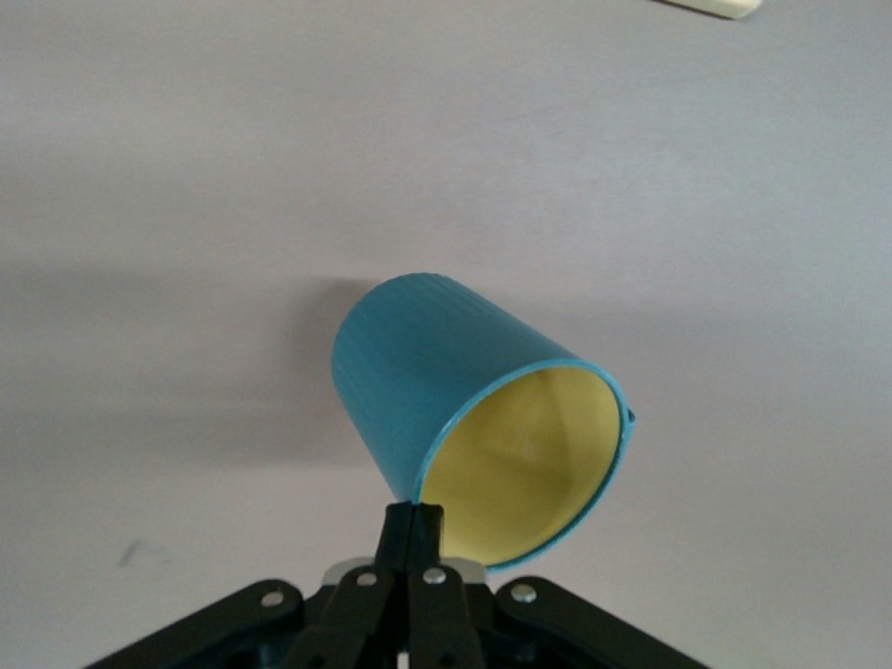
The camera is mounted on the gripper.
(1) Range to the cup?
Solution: The estimated depth of the cup from the camera is 235 millimeters.
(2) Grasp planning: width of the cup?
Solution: The cup is roughly 69 millimeters across.
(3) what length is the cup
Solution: The longest side of the cup is approximately 114 millimeters.
